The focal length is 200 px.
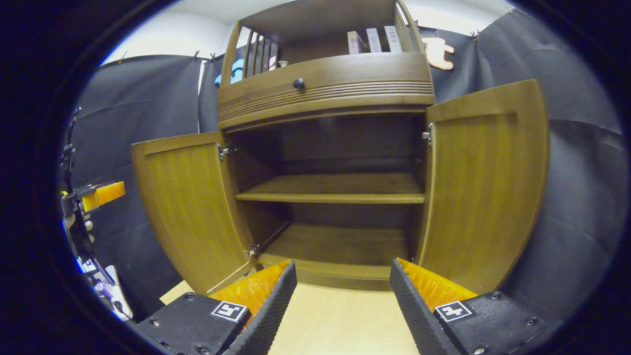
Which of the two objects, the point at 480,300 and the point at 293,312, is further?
the point at 293,312

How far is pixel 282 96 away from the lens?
408 millimetres

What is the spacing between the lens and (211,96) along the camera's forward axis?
0.92 meters

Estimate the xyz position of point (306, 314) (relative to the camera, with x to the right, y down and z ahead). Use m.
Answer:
(-0.045, 0.458, 0.432)

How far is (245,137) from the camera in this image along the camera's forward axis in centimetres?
59.2

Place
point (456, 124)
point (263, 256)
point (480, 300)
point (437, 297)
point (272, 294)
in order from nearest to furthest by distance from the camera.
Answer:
1. point (480, 300)
2. point (437, 297)
3. point (272, 294)
4. point (456, 124)
5. point (263, 256)

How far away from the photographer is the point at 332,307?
45.1 cm

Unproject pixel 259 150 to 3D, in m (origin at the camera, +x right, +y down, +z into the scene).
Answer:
(-0.204, -0.112, 0.666)

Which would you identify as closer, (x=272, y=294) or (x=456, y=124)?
(x=272, y=294)

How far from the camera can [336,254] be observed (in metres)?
0.59

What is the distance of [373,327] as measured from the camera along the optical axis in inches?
13.39

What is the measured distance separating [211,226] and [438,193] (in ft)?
1.85

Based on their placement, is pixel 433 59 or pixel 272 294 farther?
pixel 433 59

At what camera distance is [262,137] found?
2.226 feet

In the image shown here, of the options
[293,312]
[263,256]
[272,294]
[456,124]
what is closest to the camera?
[272,294]

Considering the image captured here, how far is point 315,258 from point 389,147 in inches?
20.16

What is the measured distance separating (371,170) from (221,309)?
67.7cm

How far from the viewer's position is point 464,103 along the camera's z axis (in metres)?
0.17

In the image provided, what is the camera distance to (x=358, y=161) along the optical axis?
0.69 m

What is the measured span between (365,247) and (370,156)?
0.37 metres

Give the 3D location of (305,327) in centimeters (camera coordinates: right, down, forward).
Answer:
(-5.0, 47.0, 37.6)

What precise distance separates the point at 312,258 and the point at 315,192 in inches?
11.00

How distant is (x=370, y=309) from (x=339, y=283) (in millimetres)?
167
